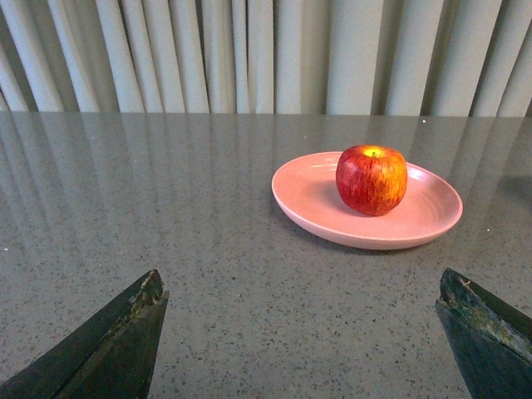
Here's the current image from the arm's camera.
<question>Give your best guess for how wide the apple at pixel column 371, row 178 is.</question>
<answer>approximately 0.068 m</answer>
